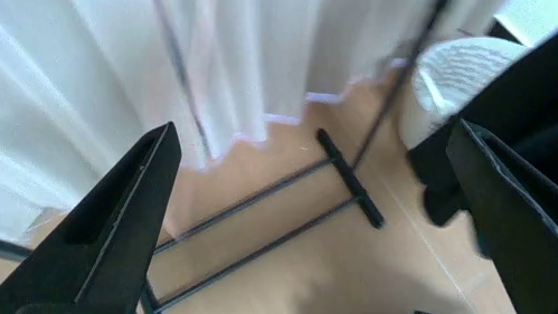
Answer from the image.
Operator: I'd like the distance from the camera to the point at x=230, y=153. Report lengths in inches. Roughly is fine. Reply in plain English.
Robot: The point at x=230, y=153 lies at roughly 52 in from the camera.
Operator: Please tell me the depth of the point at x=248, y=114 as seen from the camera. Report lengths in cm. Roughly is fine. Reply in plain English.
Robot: The camera sees the point at x=248, y=114 at a depth of 112 cm.
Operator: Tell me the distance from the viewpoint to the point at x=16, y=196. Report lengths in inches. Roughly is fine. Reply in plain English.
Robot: The distance from the camera to the point at x=16, y=196 is 42 in.
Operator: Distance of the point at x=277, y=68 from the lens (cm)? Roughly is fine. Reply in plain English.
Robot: The camera is separated from the point at x=277, y=68 by 106 cm.
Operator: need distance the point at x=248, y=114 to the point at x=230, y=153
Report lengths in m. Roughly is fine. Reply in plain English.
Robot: The Euclidean distance from the point at x=248, y=114 to the point at x=230, y=153 measures 0.25 m.
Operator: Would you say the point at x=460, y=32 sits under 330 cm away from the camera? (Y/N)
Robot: Y
